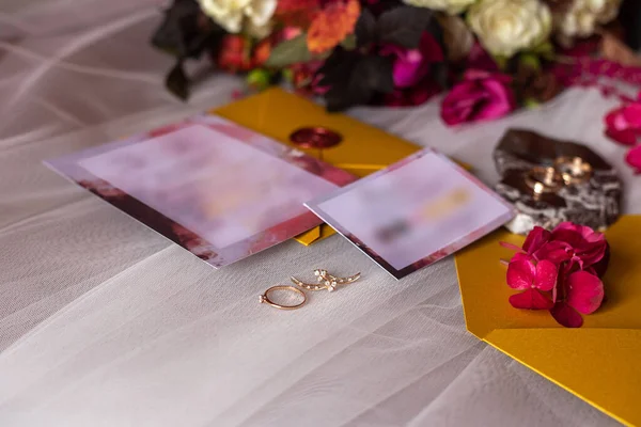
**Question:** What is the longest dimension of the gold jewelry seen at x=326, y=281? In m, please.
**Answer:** 0.03

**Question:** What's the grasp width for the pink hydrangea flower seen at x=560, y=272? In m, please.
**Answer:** 0.05

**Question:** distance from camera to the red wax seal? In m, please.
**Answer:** 0.58

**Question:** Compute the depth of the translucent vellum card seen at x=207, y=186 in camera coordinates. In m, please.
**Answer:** 0.52

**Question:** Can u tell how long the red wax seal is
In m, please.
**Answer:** 0.03

